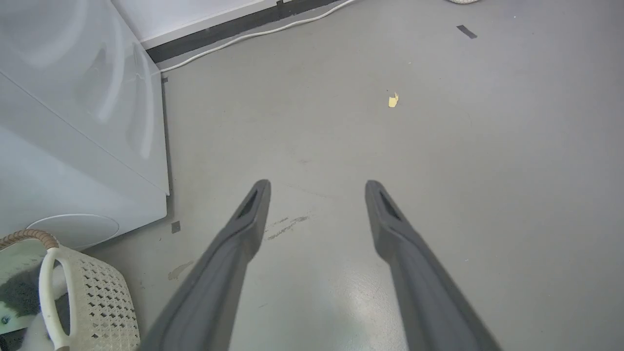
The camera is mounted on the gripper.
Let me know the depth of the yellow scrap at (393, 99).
0.54 metres
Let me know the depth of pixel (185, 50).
0.70 metres
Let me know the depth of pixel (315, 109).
0.55 metres
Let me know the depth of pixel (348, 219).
0.41 metres
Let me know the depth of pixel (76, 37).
0.35 metres
